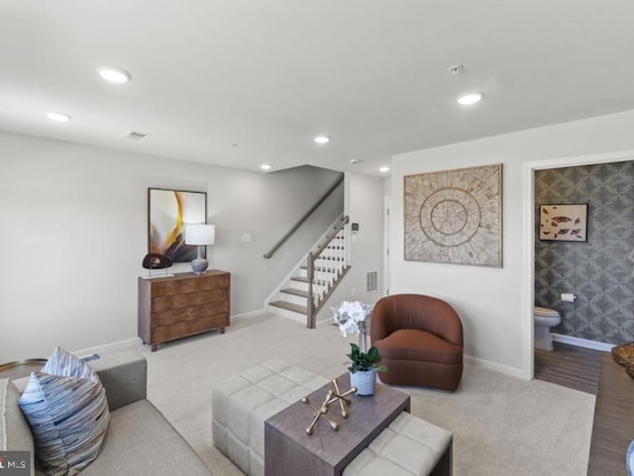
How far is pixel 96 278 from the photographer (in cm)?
362

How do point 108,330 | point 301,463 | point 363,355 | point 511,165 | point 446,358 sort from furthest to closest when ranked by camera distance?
point 108,330 > point 511,165 > point 446,358 > point 363,355 > point 301,463

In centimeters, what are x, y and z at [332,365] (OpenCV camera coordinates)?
(16, 134, 335)

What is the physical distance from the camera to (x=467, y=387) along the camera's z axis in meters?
2.88

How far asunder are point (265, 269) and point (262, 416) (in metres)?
3.77

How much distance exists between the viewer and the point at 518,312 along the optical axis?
3128mm

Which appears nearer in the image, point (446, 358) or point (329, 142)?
point (446, 358)

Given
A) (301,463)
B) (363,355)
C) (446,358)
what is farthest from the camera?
(446,358)

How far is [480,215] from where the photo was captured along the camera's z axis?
10.9ft

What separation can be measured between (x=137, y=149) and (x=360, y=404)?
367 cm

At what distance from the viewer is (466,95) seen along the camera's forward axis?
2.26 m

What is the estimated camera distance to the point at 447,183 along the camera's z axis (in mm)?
3530

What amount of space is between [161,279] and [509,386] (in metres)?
3.85

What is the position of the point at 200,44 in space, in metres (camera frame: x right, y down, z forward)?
(-0.61, -1.00, 1.62)

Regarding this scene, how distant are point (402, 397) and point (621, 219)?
3.72 metres

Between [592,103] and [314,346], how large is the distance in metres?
3.47

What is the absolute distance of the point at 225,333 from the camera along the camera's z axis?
4.30 m

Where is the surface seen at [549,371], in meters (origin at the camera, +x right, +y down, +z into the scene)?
(2.34, 1.34, 3.24)

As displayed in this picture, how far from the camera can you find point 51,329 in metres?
3.34

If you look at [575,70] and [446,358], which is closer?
[575,70]

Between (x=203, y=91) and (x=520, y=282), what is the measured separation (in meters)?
3.26

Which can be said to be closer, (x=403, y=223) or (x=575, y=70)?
(x=575, y=70)

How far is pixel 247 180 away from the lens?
199 inches
